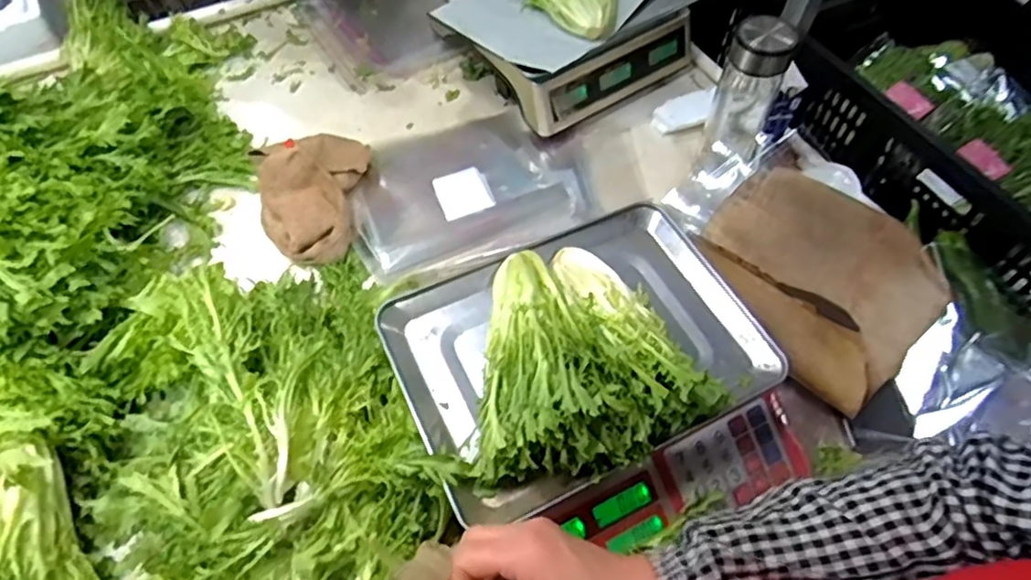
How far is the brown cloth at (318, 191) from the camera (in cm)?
77.6
